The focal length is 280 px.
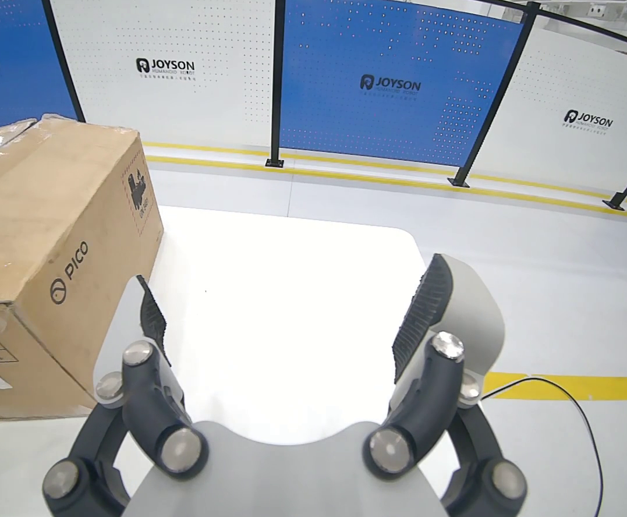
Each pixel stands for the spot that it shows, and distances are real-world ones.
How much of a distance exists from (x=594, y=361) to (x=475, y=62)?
5.857 feet

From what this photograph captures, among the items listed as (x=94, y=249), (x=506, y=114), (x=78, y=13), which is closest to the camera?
(x=94, y=249)

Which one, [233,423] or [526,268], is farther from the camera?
[526,268]

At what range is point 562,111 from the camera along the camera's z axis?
1901 mm

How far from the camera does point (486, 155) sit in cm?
215.3

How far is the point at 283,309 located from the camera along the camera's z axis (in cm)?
36.9

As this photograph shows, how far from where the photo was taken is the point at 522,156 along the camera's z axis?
7.047ft

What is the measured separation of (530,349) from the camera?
1.07 m

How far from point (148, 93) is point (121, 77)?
7.05 inches

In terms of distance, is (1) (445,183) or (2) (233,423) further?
(1) (445,183)

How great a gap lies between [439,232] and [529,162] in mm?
1276

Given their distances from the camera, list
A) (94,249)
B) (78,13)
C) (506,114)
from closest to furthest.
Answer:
(94,249) → (78,13) → (506,114)

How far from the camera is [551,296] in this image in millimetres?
1322

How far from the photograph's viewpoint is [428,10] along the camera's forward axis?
155.0 centimetres

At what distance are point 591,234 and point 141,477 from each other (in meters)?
2.58

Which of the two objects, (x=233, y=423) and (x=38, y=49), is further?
(x=38, y=49)

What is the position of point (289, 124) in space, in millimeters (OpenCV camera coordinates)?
(-182, -973, 2022)

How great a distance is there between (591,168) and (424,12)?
6.125 feet

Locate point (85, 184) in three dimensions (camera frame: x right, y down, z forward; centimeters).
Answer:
(-21.7, -6.8, 24.7)

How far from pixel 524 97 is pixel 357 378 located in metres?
2.44

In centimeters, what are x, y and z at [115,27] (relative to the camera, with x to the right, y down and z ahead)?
(-121.4, -141.3, 150.4)

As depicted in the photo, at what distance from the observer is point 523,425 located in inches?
33.94

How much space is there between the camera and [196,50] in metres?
1.67
